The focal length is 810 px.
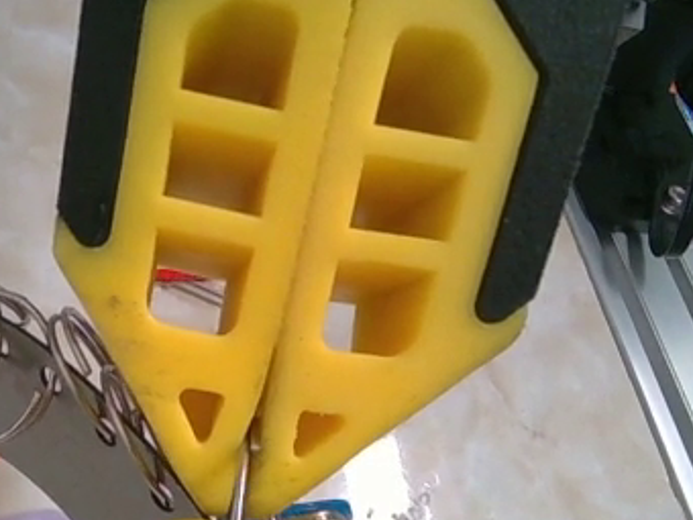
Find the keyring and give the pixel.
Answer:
[94, 484]

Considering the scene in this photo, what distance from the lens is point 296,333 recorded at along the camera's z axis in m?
0.085

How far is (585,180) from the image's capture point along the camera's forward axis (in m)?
0.379

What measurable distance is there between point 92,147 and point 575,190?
331mm

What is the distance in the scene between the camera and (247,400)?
0.280ft

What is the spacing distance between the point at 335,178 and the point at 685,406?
0.287m

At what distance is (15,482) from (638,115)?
12.52 inches

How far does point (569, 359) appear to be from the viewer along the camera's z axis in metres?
0.324

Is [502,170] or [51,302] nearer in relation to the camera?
[502,170]

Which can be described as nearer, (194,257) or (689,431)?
(194,257)

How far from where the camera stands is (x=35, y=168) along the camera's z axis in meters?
0.293

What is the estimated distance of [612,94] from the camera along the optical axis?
40.0 cm

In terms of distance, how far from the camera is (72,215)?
0.078m

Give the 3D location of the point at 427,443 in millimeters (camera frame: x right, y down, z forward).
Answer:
(27, 63, 282)

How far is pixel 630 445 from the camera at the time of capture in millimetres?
311

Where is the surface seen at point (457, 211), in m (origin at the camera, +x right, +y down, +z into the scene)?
(0.011, -0.005, 0.085)

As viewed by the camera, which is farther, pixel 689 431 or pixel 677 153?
pixel 677 153

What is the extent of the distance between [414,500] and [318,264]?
203mm
